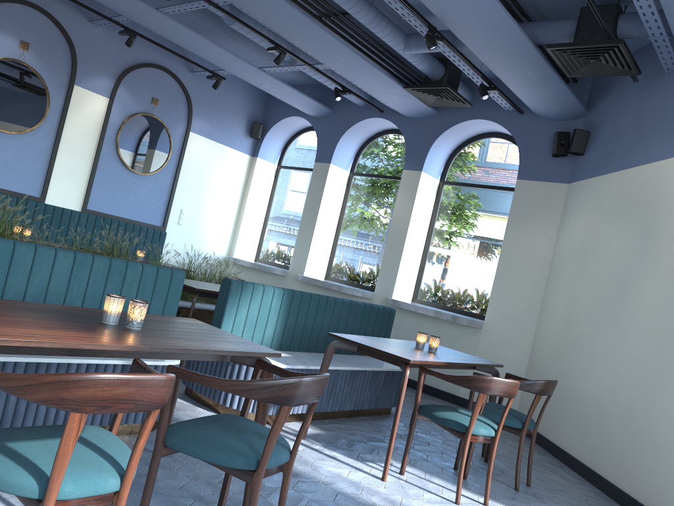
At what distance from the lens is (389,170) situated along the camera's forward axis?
27.9 ft

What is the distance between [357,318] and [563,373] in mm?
2027

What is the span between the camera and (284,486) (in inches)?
91.2

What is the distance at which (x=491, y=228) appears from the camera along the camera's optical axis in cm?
735

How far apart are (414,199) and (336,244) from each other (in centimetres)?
175

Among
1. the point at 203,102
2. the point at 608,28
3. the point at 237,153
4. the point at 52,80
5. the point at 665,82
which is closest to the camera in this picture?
the point at 608,28

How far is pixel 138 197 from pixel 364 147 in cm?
338

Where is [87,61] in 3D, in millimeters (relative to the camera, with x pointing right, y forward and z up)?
(-3161, 7387, 2420)

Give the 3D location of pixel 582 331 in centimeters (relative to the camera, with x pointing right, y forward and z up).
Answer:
(225, 536, -72)

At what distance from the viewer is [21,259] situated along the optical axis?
10.1ft

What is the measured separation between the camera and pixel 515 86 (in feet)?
19.3

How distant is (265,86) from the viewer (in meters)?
7.93

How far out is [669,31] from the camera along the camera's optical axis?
442 cm

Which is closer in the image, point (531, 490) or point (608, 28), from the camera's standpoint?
point (531, 490)

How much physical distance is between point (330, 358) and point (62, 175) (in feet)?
16.6

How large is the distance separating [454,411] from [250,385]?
206 centimetres

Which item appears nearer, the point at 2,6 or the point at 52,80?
the point at 2,6

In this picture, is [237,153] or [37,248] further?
[237,153]

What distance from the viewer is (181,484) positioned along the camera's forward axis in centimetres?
285

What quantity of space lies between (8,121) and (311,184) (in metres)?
3.98

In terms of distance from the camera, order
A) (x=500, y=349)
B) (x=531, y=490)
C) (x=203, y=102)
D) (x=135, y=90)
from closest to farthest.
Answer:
(x=531, y=490) → (x=500, y=349) → (x=135, y=90) → (x=203, y=102)

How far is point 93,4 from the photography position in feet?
24.0

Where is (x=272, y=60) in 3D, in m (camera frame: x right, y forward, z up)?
(-0.92, 8.39, 2.77)
